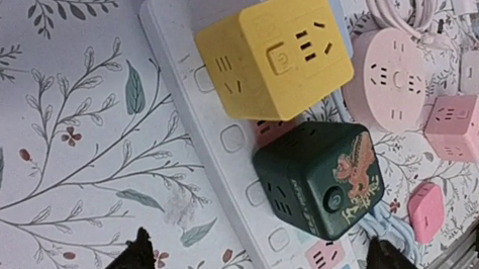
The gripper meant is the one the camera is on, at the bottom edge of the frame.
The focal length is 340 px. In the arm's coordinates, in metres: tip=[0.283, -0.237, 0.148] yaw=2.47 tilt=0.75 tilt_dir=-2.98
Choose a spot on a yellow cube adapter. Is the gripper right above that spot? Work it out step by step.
Yellow cube adapter: at (275, 58)
Going straight down, the gripper lands at: (147, 178)
Error right in the image ≈ 0.040 m
Error up in the image ≈ 0.070 m
Image right, in the arm's axes = (cos(yaw), sin(yaw)) = (cos(2.47), sin(2.47)) = (-0.783, 0.622)
Image up, in the arm's axes = (-sin(yaw), cos(yaw)) = (-0.622, -0.783)
Move = error right × image right + error up × image up = 0.040 × (-0.783, 0.622) + 0.070 × (-0.622, -0.783) = (-0.075, -0.030) m
New position = tip + move = (0.283, -0.237) + (-0.075, -0.030) = (0.208, -0.267) m
Length of the move = √((-0.075)² + (-0.030)²) = 0.081 m
Lined up (within 0.02 m)? 0.081 ≥ 0.02, so no
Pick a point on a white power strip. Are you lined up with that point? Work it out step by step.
White power strip: at (301, 268)
Going straight down, the gripper lands at: (147, 178)
Error right in the image ≈ 0.107 m
Error up in the image ≈ -0.077 m
Image right, in the arm's axes = (cos(yaw), sin(yaw)) = (cos(2.47), sin(2.47)) = (-0.783, 0.622)
Image up, in the arm's axes = (-sin(yaw), cos(yaw)) = (-0.622, -0.783)
Move = error right × image right + error up × image up = 0.107 × (-0.783, 0.622) + (-0.077) × (-0.622, -0.783) = (-0.036, 0.127) m
New position = tip + move = (0.283, -0.237) + (-0.036, 0.127) = (0.247, -0.110) m
Length of the move = √((-0.036)² + 0.127²) = 0.132 m
Lined up (within 0.02 m)? 0.132 ≥ 0.02, so no
